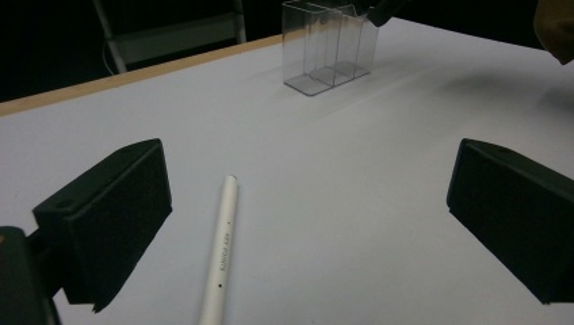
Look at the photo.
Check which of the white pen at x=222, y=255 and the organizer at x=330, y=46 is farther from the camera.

the organizer

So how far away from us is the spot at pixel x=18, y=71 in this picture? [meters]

1.529 m

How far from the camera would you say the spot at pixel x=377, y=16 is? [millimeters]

359 mm

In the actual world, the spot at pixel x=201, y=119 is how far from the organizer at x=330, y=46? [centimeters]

18.3 cm

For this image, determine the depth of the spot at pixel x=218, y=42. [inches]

76.2 in

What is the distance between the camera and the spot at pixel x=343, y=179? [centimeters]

26.6 cm

